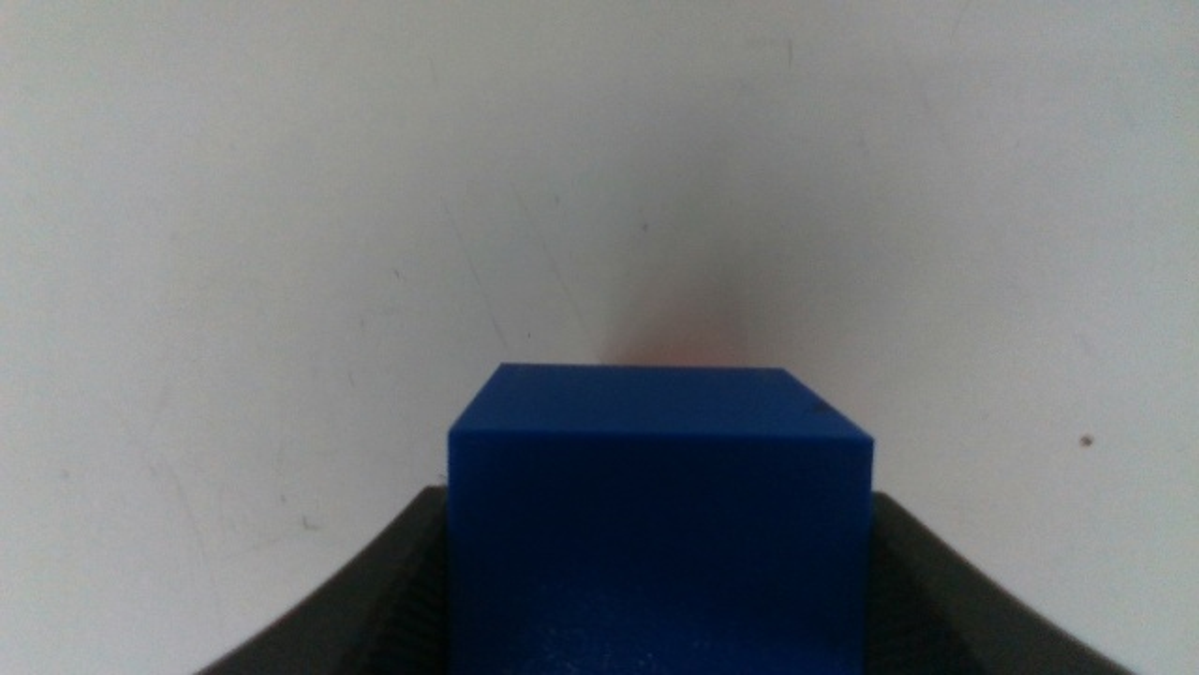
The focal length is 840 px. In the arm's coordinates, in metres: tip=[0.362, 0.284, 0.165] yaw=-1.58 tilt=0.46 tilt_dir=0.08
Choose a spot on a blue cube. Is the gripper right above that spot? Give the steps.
Blue cube: pixel (660, 492)
Spot straight below the gripper: (639, 570)
Offset right in the image ~ 0.003 m
Offset up in the image ~ 0.011 m
Image right, in the arm's axes = (cos(yaw), sin(yaw)) = (cos(-1.58), sin(-1.58)) = (-0.009, -1.000)
Image up, in the arm's axes = (-sin(yaw), cos(yaw)) = (1.000, -0.009)
Move = offset right * image right + offset up * image up = 0.003 * (-0.009, -1.000) + 0.011 * (1.000, -0.009) = (0.011, -0.003) m
Goal = tip + move = (0.362, 0.284) + (0.011, -0.003) = (0.373, 0.281) m
Length of the move = sqrt(0.011**2 + (-0.003)**2) = 0.011 m
Lined up (within 0.02 m)? 0.011 < 0.02, so yes
